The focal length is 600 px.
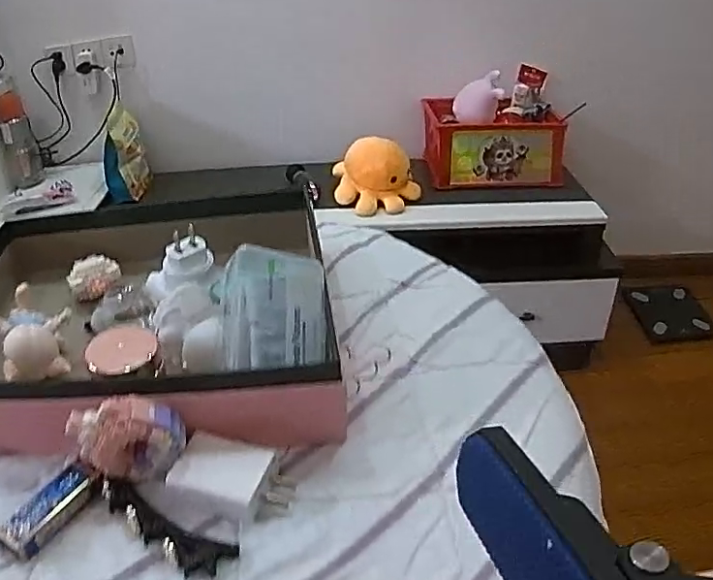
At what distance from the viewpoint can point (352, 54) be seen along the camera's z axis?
142.2 cm

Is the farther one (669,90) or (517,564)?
(669,90)

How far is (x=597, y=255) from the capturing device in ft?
4.388

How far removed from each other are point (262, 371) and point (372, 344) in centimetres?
12.2

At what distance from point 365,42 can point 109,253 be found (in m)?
1.109

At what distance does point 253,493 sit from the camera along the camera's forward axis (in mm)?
289

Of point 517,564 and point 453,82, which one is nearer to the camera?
point 517,564

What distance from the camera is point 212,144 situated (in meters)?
1.515

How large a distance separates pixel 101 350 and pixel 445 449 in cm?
20.8

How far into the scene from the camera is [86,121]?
4.726 feet

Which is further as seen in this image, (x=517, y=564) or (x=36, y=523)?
(x=36, y=523)

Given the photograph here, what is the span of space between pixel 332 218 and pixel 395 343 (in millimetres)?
876

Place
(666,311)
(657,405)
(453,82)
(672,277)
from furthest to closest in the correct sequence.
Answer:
1. (672,277)
2. (666,311)
3. (453,82)
4. (657,405)

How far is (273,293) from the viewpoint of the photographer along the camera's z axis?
0.354 metres

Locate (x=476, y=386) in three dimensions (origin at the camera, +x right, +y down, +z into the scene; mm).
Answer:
(79, 61, 379)

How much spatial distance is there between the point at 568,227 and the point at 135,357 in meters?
1.134

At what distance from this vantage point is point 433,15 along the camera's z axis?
1.382 meters

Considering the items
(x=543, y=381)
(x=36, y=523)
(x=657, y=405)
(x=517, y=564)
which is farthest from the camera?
(x=657, y=405)

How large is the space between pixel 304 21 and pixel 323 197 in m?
0.451

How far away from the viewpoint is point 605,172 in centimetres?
162.5

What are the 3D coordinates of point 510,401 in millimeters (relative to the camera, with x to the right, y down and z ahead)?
(99, 69, 366)

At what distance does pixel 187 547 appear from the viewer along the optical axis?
0.267 meters

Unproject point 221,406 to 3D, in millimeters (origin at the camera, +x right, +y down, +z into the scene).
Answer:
(-72, 64, 316)
